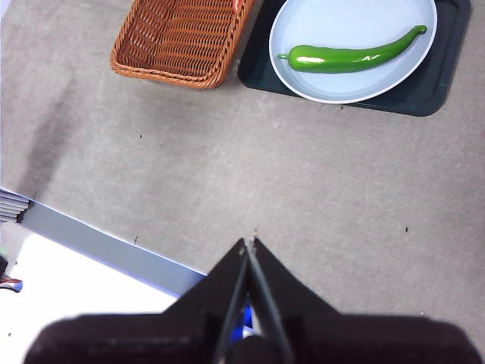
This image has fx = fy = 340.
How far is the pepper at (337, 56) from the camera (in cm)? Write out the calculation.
Actual size ≈ 14.1 cm
Endpoints: (289, 64), (409, 45)
Size in pixels = sqrt((409 - 289)^2 + (64 - 45)^2) = 121 px
Distance from the camera = focal length * actual size / size in pixels = 340 * 14.1 / 121 = 39.6 cm
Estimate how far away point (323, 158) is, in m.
0.423
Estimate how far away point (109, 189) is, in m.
0.522
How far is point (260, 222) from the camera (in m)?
0.428
